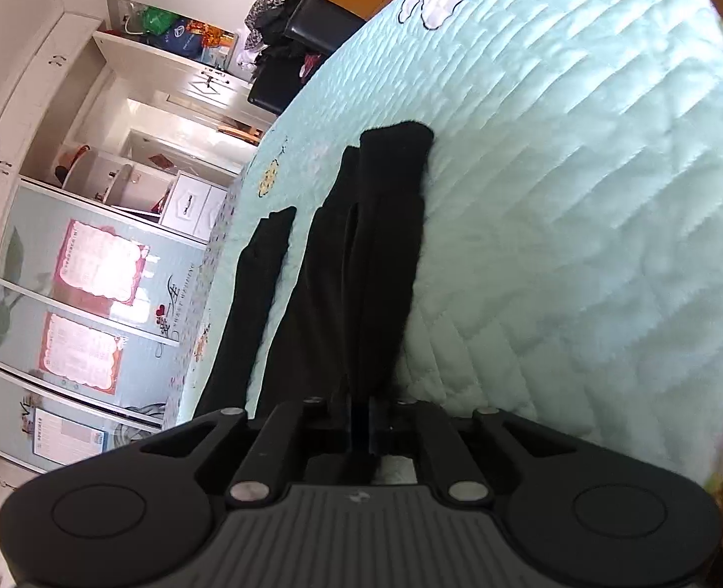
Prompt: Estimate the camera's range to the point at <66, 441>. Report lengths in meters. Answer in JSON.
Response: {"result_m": 1.94}

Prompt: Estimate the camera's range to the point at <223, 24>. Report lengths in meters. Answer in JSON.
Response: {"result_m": 1.89}

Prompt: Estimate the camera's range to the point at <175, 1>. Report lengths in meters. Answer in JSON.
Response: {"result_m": 1.62}

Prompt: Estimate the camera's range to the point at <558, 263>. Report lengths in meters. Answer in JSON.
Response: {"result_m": 0.13}

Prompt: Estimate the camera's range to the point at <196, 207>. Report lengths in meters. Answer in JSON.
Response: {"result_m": 2.36}

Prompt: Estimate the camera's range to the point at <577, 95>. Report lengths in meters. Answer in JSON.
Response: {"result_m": 0.14}

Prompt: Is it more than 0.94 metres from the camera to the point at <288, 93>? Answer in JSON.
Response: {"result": true}

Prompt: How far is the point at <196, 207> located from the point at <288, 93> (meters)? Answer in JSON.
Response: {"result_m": 1.17}

